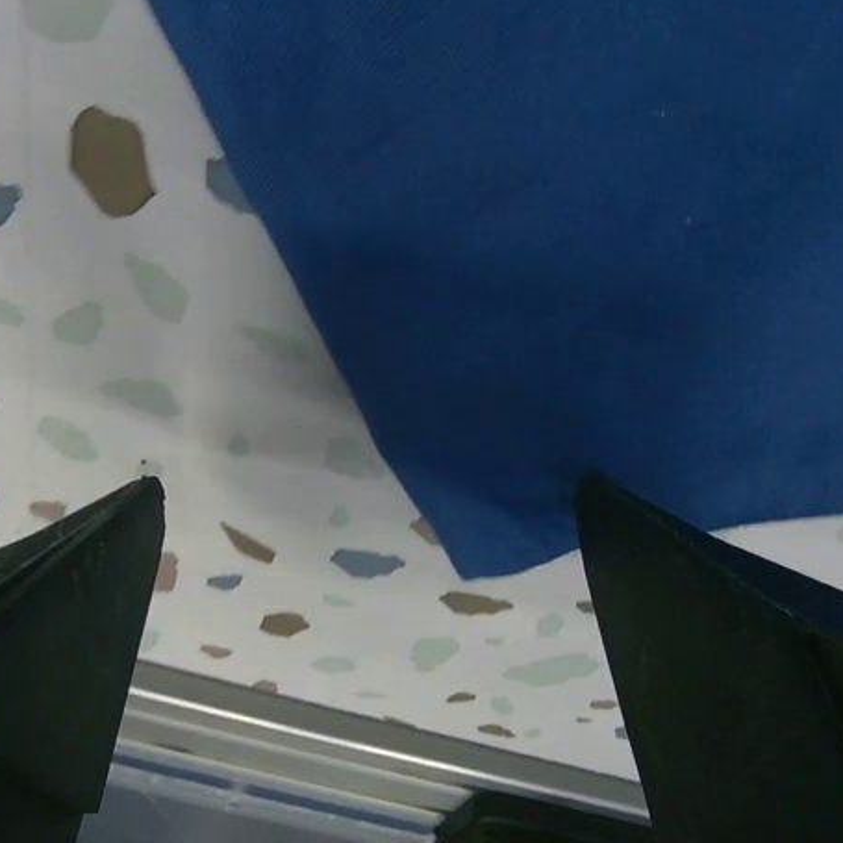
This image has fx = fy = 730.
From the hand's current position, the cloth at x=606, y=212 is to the right.
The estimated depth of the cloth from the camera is 11.1 cm.
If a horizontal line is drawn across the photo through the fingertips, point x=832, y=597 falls below it.
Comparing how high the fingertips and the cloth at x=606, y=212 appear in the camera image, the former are lower.
